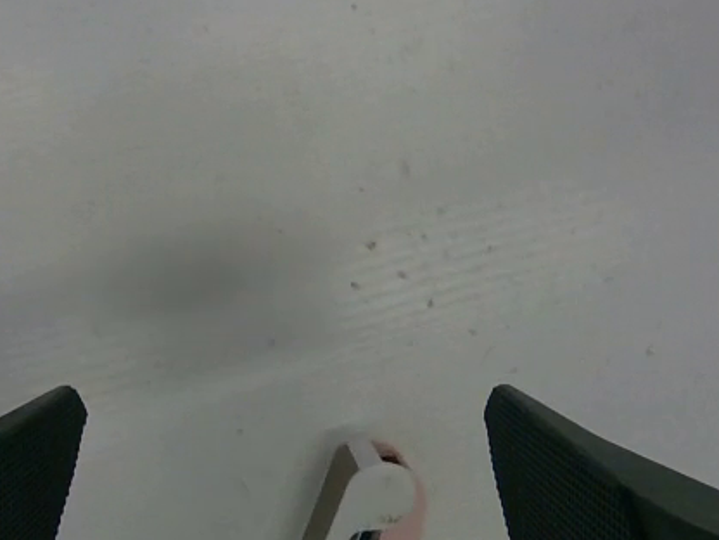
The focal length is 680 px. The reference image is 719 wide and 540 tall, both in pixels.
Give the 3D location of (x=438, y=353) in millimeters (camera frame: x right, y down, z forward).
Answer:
(30, 32, 258)

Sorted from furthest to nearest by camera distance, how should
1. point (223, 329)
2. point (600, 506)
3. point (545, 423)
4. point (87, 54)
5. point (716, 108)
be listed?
point (716, 108)
point (223, 329)
point (87, 54)
point (545, 423)
point (600, 506)

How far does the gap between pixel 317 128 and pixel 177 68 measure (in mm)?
51

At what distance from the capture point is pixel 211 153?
23.0 centimetres

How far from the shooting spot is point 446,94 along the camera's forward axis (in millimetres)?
244

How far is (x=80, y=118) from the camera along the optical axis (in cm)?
22.0

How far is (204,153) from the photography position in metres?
0.230

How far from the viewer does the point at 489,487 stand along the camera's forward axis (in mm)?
271

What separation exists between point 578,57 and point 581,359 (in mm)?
113

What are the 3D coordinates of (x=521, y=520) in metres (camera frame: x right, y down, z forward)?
(0.031, 0.048, 0.127)

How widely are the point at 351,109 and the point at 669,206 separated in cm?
12.9

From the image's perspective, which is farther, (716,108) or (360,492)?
(716,108)

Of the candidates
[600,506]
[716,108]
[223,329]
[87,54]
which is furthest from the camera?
[716,108]

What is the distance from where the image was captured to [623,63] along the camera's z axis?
10.08 inches

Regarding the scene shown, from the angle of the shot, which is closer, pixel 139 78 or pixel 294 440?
pixel 139 78

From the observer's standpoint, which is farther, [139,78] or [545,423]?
[139,78]

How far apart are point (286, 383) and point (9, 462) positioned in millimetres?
141

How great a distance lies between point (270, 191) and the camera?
236 mm

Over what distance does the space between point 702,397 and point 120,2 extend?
268 mm

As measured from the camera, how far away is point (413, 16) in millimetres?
238

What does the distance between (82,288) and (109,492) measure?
7.7cm

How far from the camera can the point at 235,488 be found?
0.817 ft

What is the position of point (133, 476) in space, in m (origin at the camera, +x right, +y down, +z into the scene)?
(-0.084, 0.077, 0.240)
